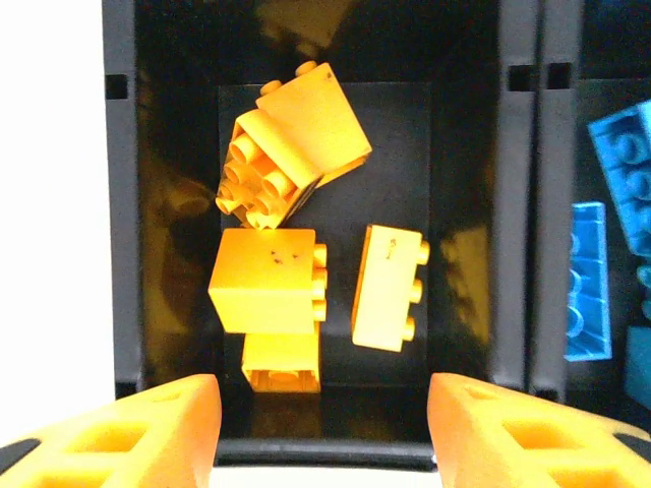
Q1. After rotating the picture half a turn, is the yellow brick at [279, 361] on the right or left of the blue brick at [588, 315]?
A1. Right.

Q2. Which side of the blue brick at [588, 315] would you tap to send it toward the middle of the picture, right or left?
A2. Right.

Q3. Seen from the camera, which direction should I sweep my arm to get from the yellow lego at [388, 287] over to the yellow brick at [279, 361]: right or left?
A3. Left.

